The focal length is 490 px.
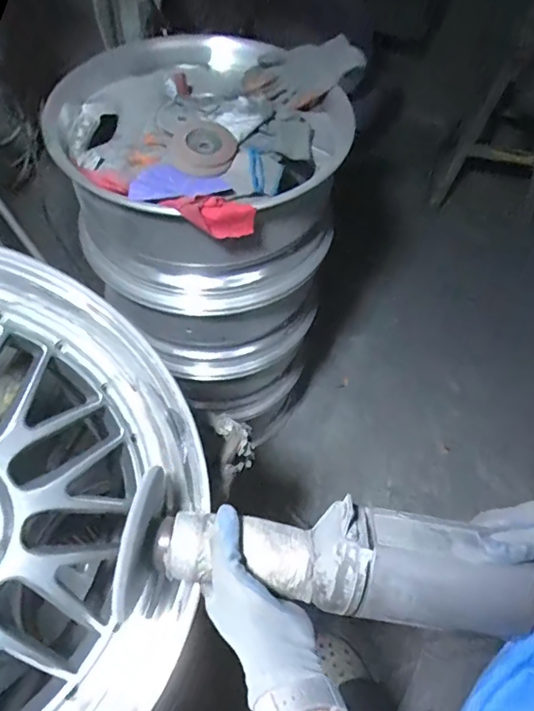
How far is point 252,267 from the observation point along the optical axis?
82.4 cm

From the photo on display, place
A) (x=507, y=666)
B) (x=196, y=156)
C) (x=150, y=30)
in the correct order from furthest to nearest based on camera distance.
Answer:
(x=150, y=30) > (x=196, y=156) > (x=507, y=666)

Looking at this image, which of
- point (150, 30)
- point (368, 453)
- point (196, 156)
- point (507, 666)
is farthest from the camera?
point (368, 453)

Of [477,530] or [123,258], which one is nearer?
[477,530]

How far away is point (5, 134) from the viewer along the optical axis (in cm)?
88.2

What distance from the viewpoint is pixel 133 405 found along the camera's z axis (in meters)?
0.558

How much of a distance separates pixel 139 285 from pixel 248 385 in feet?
1.304

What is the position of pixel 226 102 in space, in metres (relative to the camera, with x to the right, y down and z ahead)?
(-0.065, -0.402, 0.783)

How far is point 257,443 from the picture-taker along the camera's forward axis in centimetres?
134.2

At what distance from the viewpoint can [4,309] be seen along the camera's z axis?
0.506 metres

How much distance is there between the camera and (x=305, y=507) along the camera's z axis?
1320 millimetres

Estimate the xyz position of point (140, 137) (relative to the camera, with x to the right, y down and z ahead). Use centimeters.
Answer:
(-19.7, -34.0, 76.8)

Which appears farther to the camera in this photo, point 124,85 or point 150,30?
point 150,30

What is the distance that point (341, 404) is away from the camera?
1460mm

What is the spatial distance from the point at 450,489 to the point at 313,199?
0.940 meters

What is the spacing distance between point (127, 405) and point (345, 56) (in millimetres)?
705

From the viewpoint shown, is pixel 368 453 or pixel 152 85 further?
pixel 368 453

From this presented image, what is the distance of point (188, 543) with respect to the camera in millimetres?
468

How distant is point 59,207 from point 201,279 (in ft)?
1.285

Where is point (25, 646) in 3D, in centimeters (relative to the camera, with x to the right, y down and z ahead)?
(-21.9, 26.4, 44.6)

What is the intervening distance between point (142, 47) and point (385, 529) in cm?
87.8

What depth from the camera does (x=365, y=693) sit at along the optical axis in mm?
1011

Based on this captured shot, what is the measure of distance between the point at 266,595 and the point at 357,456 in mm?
1000
